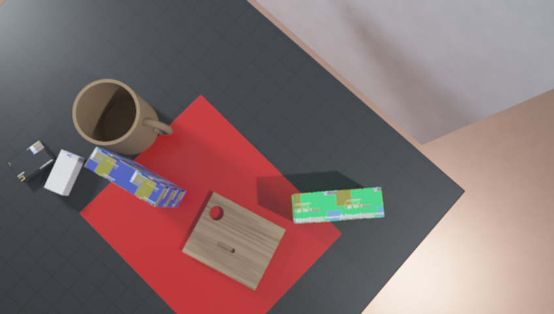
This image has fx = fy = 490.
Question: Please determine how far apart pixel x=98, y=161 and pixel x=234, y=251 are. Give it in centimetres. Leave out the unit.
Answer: 24

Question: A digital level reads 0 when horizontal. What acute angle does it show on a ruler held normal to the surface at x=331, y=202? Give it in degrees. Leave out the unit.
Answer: 90

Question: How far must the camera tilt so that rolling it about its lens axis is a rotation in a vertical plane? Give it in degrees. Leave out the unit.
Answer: 84

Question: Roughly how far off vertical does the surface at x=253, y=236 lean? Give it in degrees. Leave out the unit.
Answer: 90

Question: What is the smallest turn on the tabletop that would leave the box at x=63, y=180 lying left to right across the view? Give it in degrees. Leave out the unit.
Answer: 68

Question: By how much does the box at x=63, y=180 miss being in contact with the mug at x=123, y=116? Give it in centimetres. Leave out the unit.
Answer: 4

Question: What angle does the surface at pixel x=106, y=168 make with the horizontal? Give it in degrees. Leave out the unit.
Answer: 0

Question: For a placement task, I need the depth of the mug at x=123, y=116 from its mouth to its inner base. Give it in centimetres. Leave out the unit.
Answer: 10

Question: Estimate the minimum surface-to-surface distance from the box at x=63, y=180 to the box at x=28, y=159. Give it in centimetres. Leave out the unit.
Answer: 1

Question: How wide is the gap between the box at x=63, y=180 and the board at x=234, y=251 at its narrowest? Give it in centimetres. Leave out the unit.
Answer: 19

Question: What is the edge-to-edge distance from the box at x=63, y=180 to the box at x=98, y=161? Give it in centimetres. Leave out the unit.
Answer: 6

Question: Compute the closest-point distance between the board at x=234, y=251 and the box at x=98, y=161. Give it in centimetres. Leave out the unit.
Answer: 4

